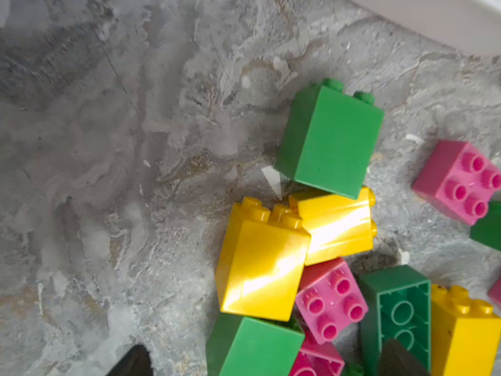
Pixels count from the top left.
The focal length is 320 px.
Q: Held up as a printed transparency and seen from its printed side, which side of the pink brick seen at (332,306) would the green brick seen at (253,348) be on, right or left?
A: left
Q: Which vertical edge of the frame is not the closest one to the green lego seen at (335,122), left or right?
A: left
Q: If someone looked at this image through the back of the sheet, on which side of the green lego seen at (335,122) would they see the green brick seen at (253,348), right or left?
A: right
Q: Pulling a blind down over this picture from the top, which disappears first: the green lego seen at (335,122) or the green brick seen at (253,348)?
A: the green lego
